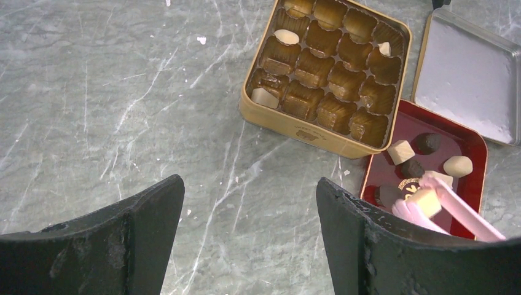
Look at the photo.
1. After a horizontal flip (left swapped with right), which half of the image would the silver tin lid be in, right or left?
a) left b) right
a)
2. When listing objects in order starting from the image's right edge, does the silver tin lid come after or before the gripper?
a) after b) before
b)
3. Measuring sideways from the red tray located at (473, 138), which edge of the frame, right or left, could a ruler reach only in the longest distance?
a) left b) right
a)
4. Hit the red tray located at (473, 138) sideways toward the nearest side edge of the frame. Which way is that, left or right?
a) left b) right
b)
